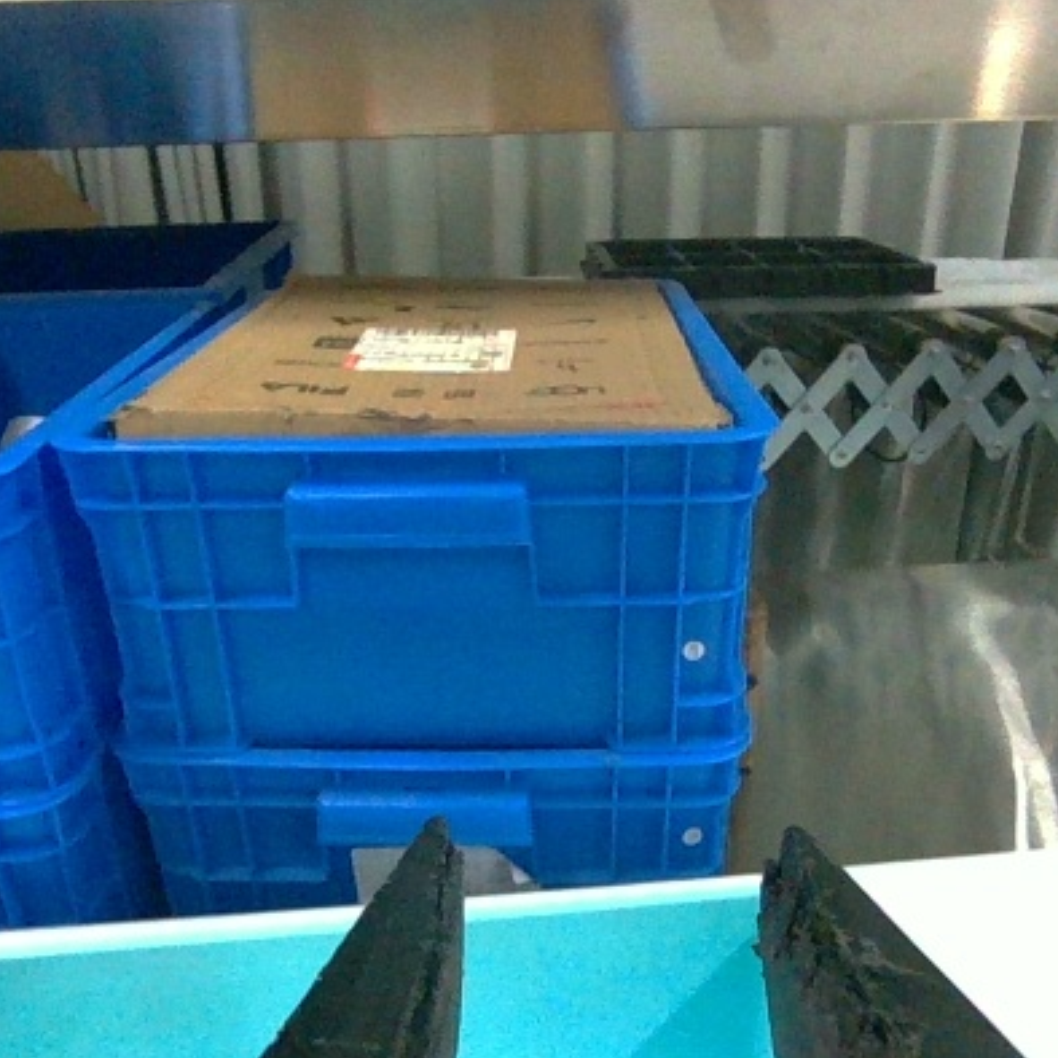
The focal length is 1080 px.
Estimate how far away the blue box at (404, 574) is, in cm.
49.2
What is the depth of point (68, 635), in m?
0.499
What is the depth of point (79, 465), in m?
0.460
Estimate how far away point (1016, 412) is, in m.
1.256
